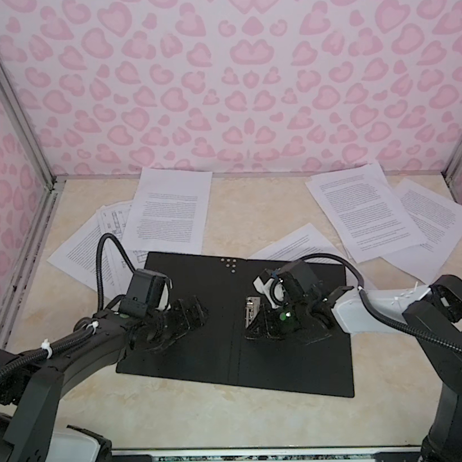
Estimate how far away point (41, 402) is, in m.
0.438
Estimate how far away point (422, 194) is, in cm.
119.2
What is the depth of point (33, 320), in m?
0.957
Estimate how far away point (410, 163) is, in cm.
124.8
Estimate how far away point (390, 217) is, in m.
1.129
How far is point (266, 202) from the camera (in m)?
1.178
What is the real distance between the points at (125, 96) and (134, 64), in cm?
9.6
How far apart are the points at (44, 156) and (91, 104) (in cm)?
24.3
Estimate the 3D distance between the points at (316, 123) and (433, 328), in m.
0.737
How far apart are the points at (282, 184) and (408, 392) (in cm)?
61.4
